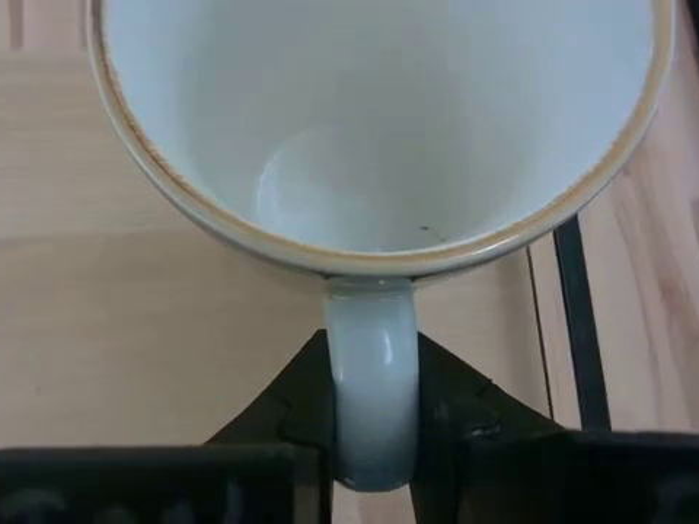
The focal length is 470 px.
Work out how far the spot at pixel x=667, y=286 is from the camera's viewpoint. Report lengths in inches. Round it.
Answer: 16 in
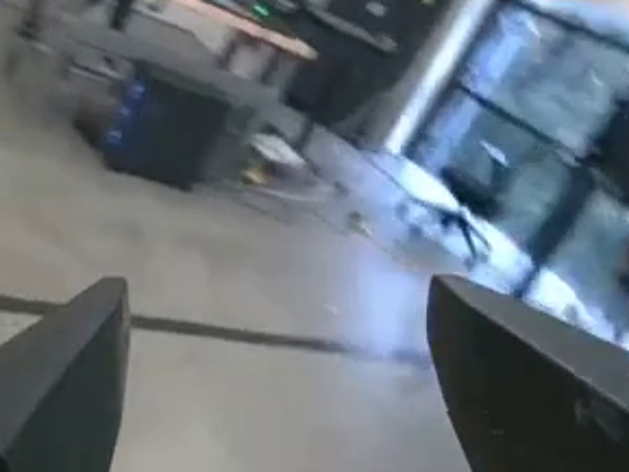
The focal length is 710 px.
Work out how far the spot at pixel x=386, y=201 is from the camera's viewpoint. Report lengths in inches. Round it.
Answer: 192 in
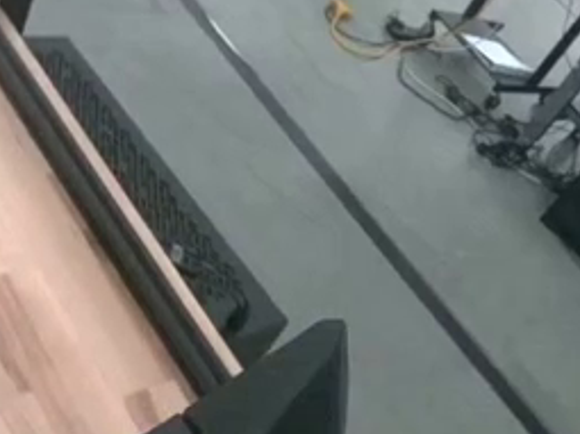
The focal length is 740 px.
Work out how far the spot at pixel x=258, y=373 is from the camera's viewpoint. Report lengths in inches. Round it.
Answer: 3 in
